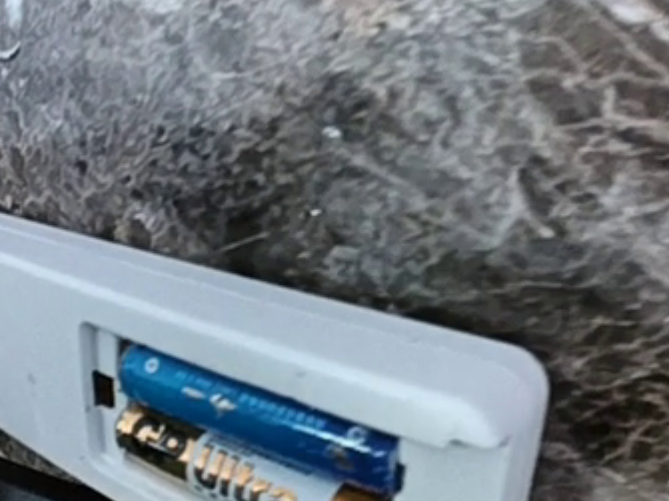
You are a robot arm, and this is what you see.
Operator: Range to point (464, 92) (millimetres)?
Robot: Close to 79 millimetres.
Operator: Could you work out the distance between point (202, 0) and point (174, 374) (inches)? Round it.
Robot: roughly 2 inches
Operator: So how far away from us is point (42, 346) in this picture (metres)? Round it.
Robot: Around 0.10 metres.
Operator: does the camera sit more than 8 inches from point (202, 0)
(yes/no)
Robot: no
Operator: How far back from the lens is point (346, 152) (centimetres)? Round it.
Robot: Estimated at 9 centimetres.
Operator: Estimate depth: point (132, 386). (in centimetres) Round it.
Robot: Estimated at 9 centimetres.
